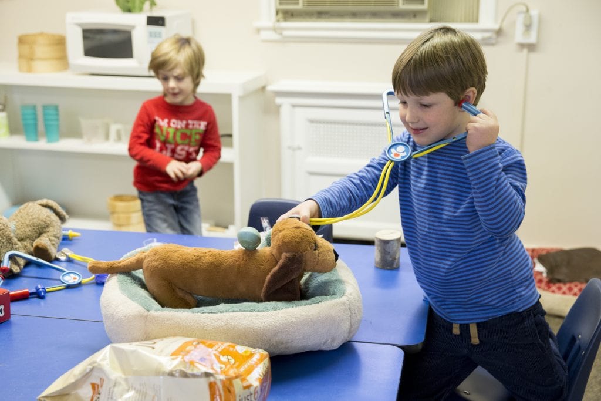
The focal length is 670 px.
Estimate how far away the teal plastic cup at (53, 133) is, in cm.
321.1
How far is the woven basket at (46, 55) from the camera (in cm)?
315.8
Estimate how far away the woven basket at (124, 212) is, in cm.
323.8
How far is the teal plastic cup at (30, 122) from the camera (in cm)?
321.9
